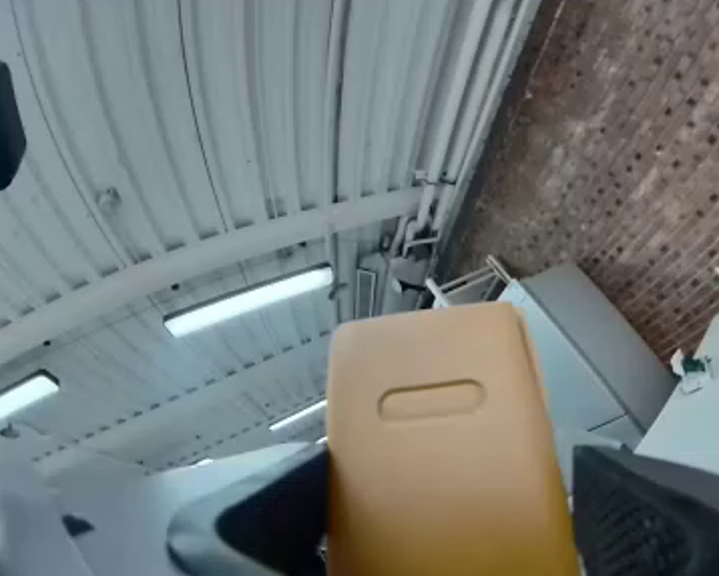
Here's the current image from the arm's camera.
pixel 629,187 camera range (m): 1.178
far object the tan plastic calculator at 450,538 vs pixel 663,251: pixel 663,251
less depth (pixel 593,406 vs pixel 629,416): pixel 629,416
